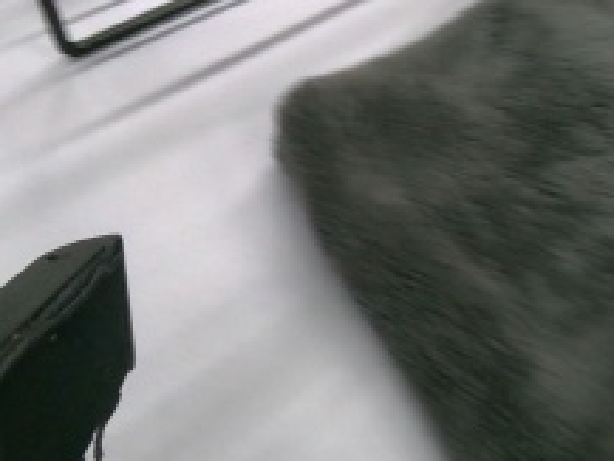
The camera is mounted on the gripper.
Query: Check whether the distance from the camera to pixel x=273, y=100 is below 300 mm.
Result: yes
Query: From where this photo was taken, how far away is pixel x=193, y=86?
Result: 187 mm
Query: Now find how far pixel x=420, y=222 is from pixel x=592, y=202.
Result: 49 mm
